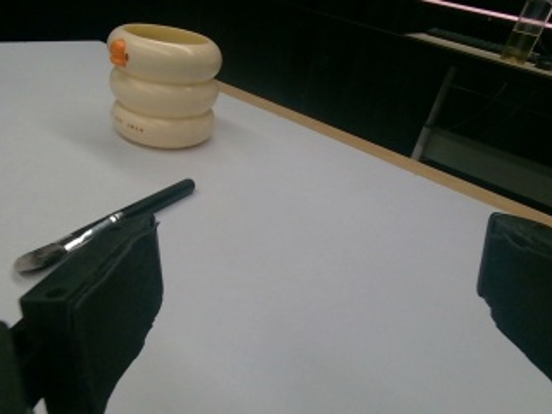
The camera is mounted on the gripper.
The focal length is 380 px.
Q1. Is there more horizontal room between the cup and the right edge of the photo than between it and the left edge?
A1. yes

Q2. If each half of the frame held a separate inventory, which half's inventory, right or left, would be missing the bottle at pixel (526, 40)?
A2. left

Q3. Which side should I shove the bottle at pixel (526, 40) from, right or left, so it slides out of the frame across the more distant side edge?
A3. right

